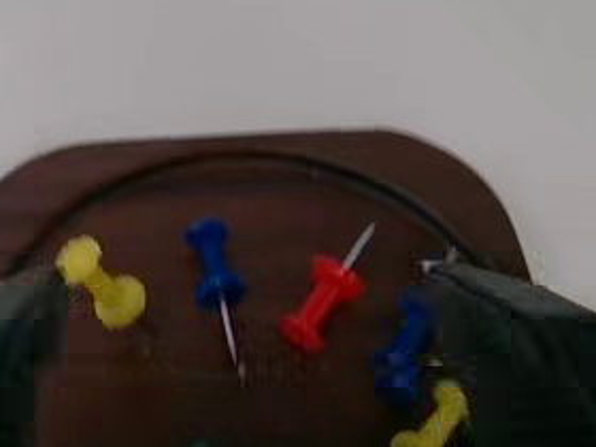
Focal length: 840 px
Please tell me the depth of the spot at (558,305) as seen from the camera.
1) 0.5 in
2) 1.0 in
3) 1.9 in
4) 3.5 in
4)
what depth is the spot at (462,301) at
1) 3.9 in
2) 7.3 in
1)
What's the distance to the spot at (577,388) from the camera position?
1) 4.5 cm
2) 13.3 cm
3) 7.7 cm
3)
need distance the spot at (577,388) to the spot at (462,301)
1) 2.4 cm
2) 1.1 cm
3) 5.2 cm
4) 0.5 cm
1)
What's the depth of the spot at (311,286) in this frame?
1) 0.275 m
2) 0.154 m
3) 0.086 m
2)
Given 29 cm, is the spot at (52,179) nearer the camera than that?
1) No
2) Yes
2)
